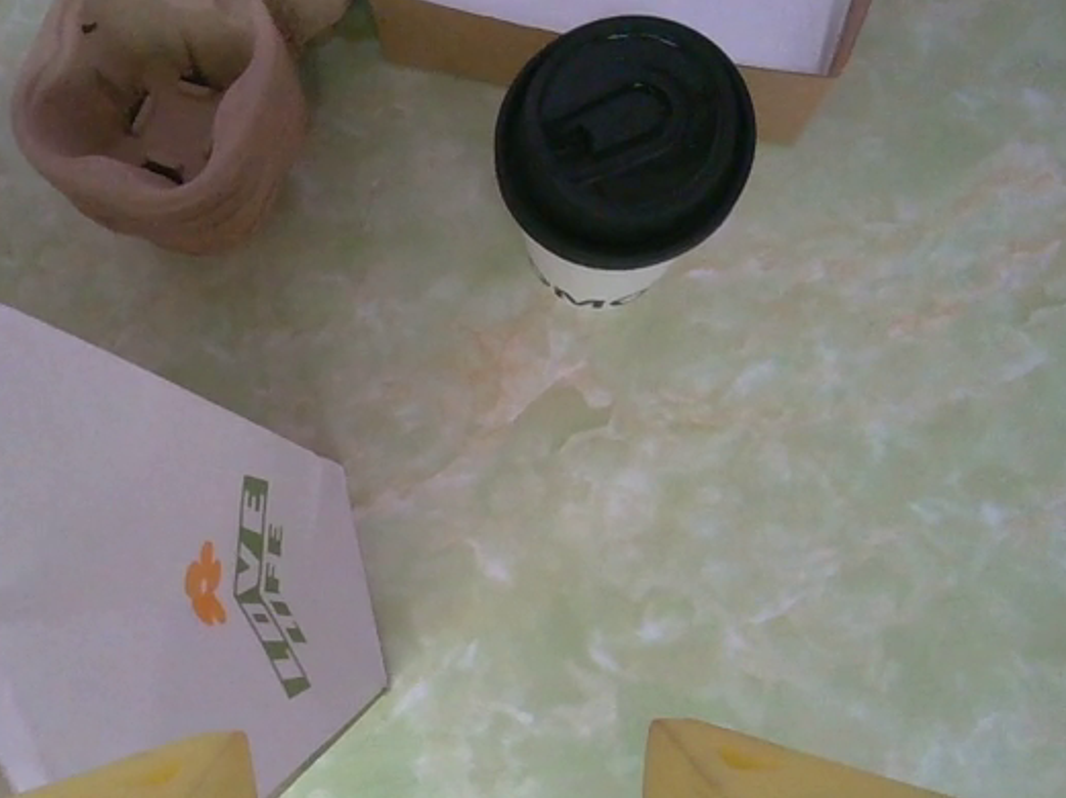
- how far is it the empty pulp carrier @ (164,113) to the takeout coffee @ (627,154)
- About 0.22 m
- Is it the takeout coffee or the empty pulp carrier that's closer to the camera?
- The takeout coffee
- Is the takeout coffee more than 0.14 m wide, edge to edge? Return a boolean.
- False
